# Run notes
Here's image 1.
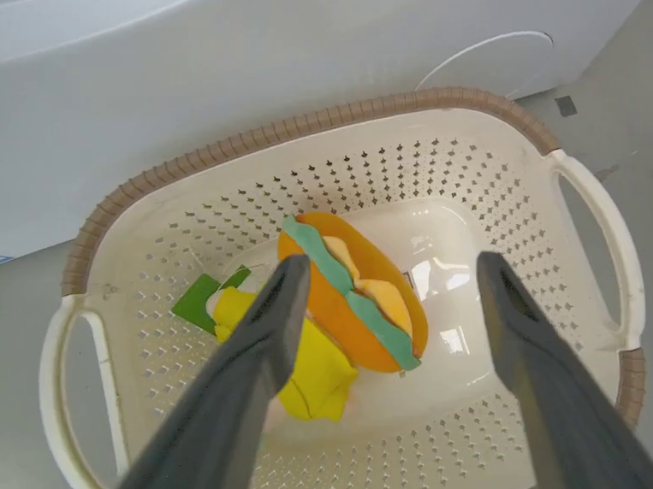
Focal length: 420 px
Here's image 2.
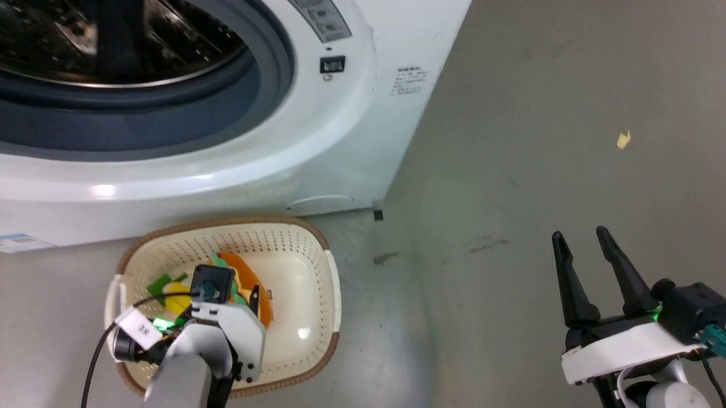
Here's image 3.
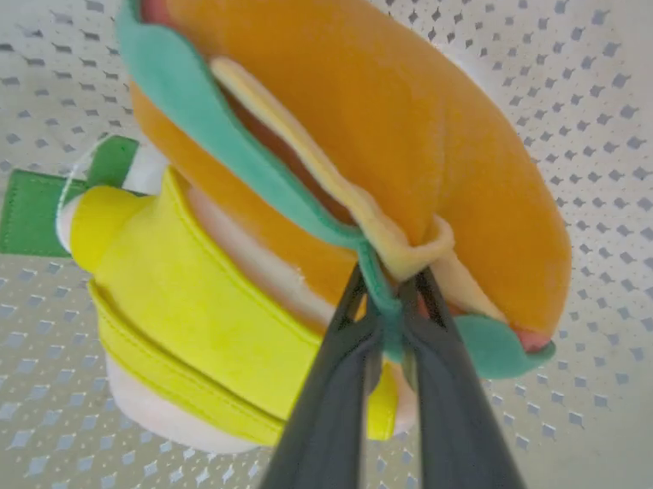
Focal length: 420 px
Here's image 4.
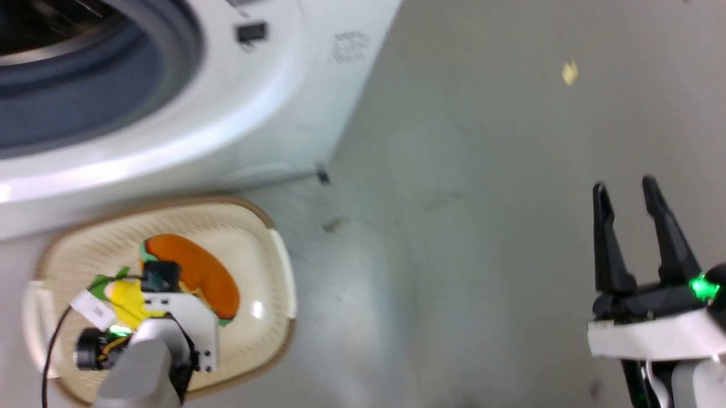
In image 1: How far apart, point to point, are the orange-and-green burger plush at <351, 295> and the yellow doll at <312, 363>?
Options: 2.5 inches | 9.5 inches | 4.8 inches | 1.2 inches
2.5 inches
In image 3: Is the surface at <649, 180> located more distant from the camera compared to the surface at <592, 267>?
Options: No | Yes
No
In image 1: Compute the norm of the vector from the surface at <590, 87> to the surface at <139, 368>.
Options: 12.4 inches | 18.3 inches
18.3 inches
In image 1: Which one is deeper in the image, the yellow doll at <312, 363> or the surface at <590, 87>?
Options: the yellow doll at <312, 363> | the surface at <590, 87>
the surface at <590, 87>
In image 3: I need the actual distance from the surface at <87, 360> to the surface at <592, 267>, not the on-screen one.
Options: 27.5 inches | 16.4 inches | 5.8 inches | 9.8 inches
9.8 inches
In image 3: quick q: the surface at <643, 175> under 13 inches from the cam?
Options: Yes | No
Yes
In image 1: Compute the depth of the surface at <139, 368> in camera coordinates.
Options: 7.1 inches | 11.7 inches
11.7 inches
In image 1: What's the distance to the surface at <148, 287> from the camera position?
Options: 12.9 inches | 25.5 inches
12.9 inches
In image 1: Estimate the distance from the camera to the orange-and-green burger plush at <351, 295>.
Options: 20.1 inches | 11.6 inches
11.6 inches
